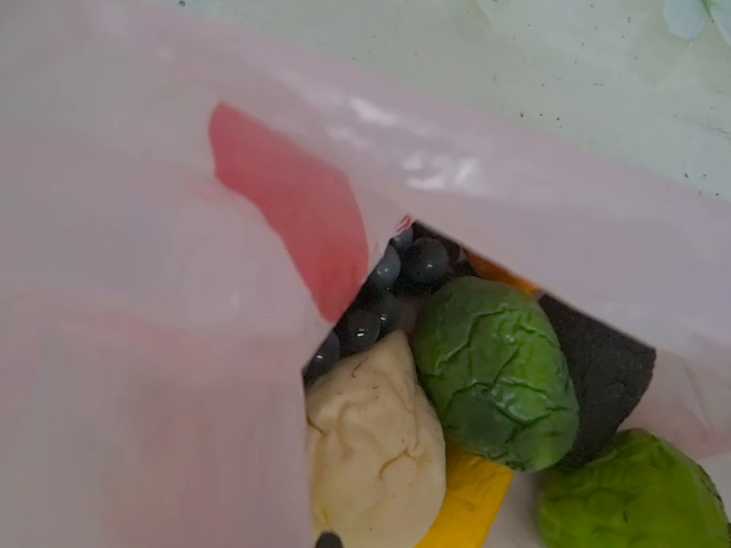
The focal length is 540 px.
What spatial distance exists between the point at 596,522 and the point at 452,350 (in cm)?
9.8

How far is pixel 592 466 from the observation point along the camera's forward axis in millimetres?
248

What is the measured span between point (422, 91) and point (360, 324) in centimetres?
14.0

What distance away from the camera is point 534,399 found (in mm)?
195

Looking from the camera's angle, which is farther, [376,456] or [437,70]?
[437,70]

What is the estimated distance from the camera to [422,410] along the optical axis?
20.0 cm

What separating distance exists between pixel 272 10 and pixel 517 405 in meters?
0.202

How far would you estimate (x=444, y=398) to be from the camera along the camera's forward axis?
20.3 centimetres

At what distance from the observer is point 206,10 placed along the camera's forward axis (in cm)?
24.6

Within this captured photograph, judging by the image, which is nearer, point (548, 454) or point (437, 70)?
point (548, 454)

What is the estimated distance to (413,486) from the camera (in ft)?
0.614

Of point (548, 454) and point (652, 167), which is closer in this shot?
point (548, 454)

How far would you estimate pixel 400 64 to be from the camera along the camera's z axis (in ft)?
0.942

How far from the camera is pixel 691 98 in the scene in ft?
1.247

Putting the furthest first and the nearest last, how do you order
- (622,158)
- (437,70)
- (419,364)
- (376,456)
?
(622,158) → (437,70) → (419,364) → (376,456)

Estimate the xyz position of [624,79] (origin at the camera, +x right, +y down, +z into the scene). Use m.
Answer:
(0.161, -0.115, 0.356)

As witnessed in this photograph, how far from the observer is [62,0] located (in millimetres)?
219

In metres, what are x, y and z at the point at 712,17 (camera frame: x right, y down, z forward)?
(0.243, -0.170, 0.404)

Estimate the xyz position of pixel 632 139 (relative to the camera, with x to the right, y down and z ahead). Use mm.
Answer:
(163, -78, 350)

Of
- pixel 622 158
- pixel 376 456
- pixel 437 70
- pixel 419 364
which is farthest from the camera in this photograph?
pixel 622 158

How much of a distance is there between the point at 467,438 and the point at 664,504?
0.298 ft

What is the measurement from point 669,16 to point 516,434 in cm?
32.6
